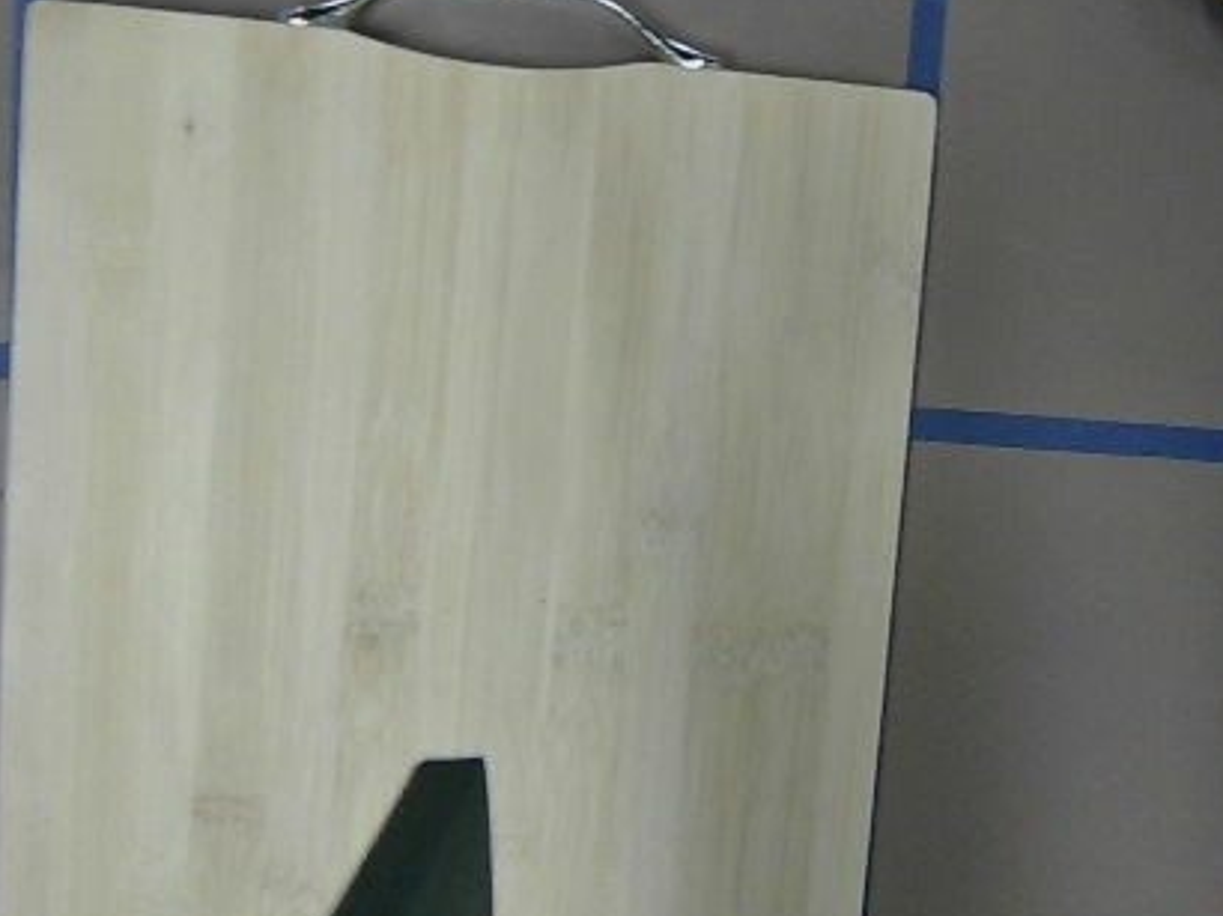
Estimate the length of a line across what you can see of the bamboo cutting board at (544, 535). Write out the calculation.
True size ≈ 24.2 cm
Endpoints: (9, 504), (894, 556)
Apparent size = √((894 - 9)² + (556 - 504)²) = 887 px
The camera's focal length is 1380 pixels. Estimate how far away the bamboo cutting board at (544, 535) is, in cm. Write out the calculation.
Distance from the camera = focal length × true size / apparent size = 1380 × 24.2 / 887 = 37.7 cm
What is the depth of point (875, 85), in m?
0.39
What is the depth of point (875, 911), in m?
0.41
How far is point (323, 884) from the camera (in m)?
0.39
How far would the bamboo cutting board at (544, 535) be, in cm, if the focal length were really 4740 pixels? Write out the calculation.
Distance from the camera = focal length × true size / apparent size = 4740 × 24.2 / 887 = 129.3 cm
